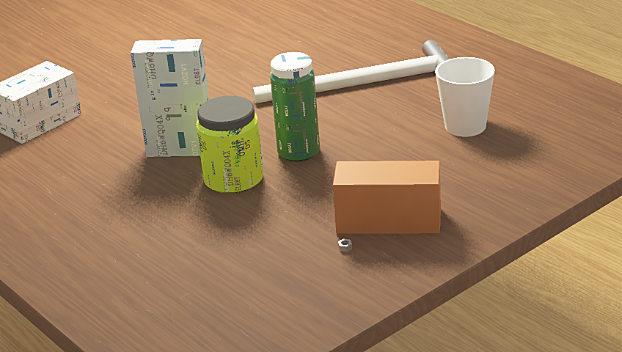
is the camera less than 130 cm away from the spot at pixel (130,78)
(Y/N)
N

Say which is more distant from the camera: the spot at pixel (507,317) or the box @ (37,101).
the spot at pixel (507,317)

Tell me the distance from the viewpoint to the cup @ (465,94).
188 cm

